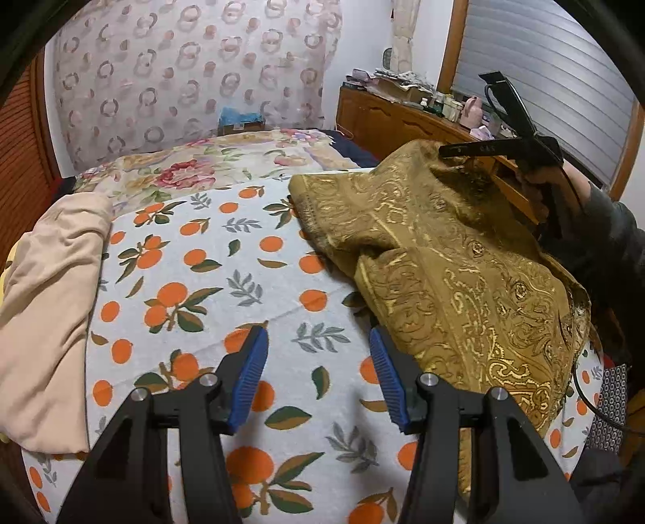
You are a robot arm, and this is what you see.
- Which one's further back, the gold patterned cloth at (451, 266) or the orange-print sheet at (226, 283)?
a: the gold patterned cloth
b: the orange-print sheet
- b
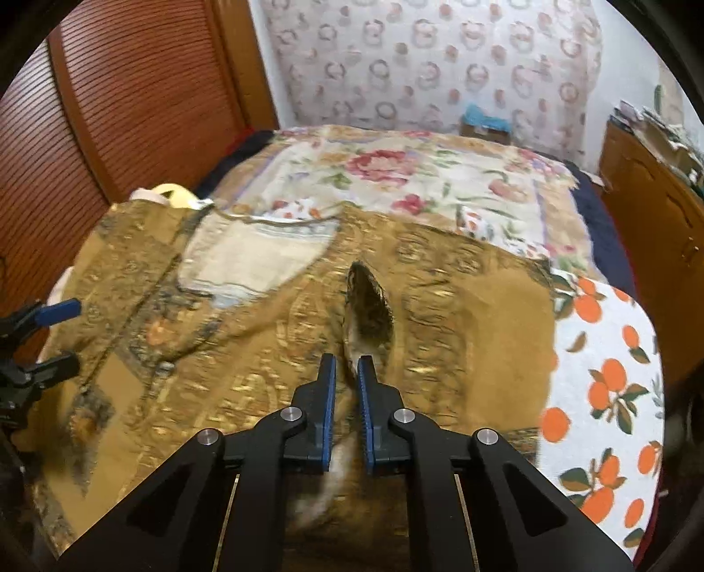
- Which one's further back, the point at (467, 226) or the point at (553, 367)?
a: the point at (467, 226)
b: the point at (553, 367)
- a
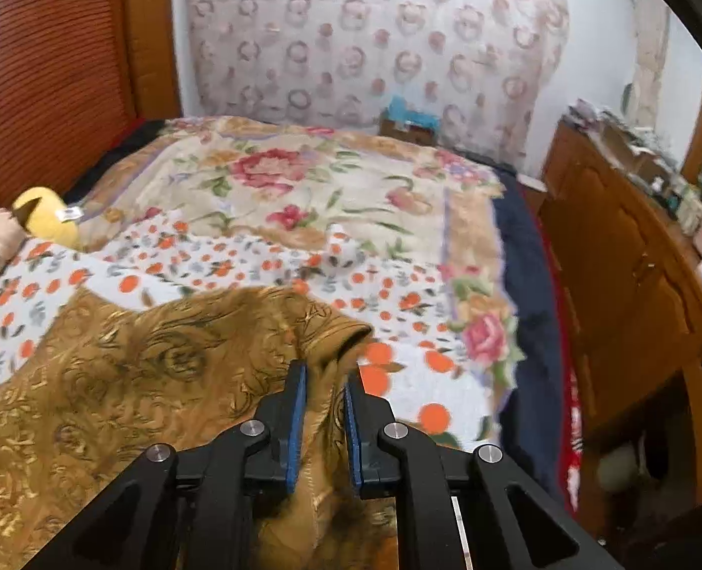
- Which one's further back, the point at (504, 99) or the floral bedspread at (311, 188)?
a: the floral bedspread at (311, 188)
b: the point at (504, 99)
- b
